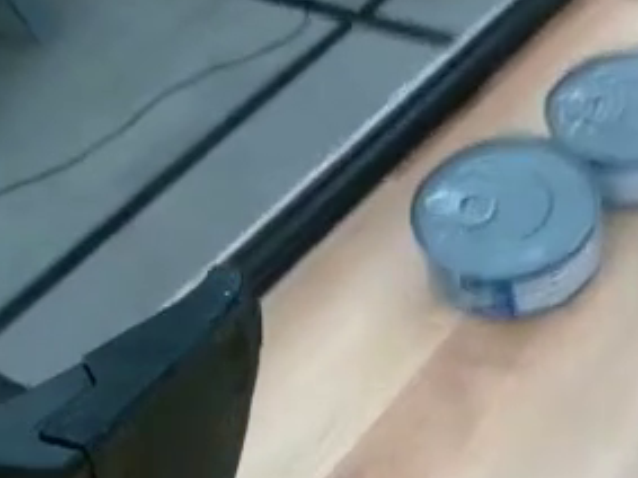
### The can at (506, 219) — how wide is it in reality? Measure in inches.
Approximately 3.2 inches

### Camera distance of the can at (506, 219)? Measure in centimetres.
Approximately 33.2 centimetres

